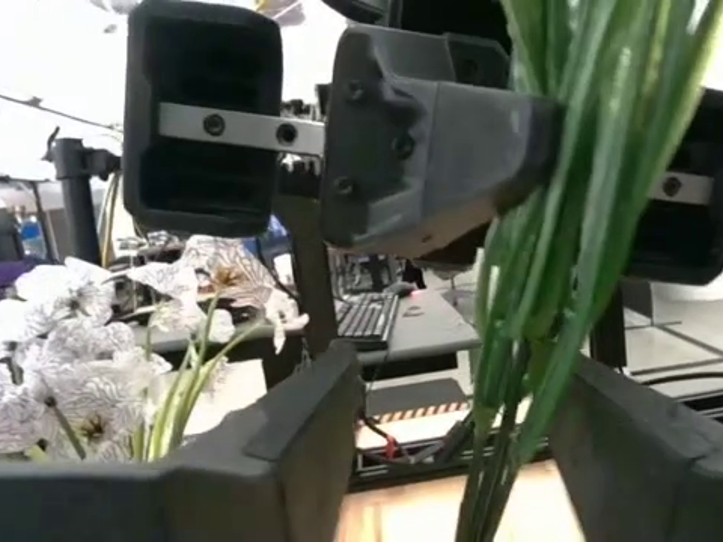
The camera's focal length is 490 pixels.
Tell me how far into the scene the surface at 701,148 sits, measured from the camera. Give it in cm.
14.8 cm or so.

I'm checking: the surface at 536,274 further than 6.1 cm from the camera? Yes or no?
yes

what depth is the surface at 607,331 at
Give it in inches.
Around 22.7 in.

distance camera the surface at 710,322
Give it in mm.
That's 3266 mm.

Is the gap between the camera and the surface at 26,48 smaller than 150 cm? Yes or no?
no

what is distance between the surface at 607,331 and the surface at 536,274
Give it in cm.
Somewhere around 57.4 cm.

